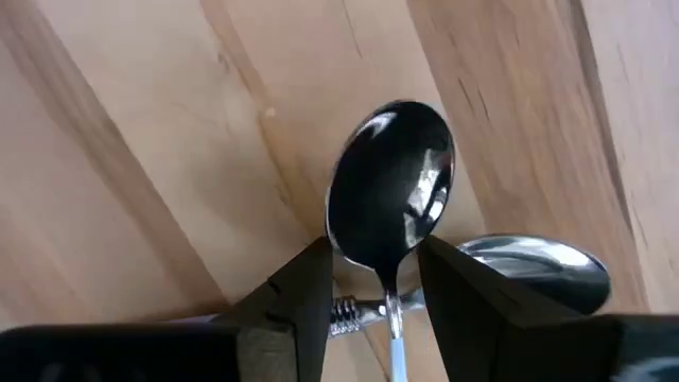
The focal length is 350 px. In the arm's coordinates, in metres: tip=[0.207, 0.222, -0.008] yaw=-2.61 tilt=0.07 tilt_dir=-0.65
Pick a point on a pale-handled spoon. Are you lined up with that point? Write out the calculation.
Pale-handled spoon: at (390, 203)
Going straight down, the gripper lands at: (379, 250)
Error right in the picture ≈ 0.003 m
Error up in the picture ≈ 0.018 m
Picture right, in the arm's axes = (cos(yaw), sin(yaw)) = (cos(-2.61), sin(-2.61)) = (-0.862, -0.507)
Picture up, in the arm's axes = (-sin(yaw), cos(yaw)) = (0.507, -0.862)
Move = error right × picture right + error up × picture up = 0.003 × (-0.862, -0.507) + 0.018 × (0.507, -0.862) = (0.007, -0.017) m
Target = tip + move = (0.207, 0.222) + (0.007, -0.017) = (0.214, 0.205) m
Length of the move = √(0.007² + (-0.017)²) = 0.018 m
Lined up (within 0.02 m)? 0.018 < 0.02, so yes
